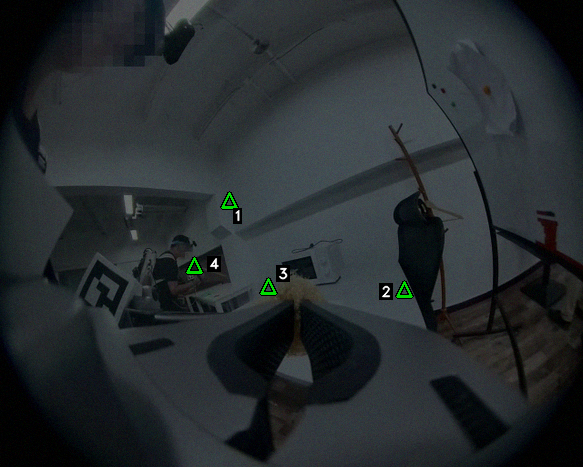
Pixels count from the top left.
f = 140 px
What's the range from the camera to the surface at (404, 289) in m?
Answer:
0.46 m
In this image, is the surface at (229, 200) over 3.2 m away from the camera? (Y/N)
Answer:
N
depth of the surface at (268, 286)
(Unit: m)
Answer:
1.81 m
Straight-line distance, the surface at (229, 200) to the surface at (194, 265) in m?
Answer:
2.47 m
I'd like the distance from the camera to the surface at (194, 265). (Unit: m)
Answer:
3.15 m
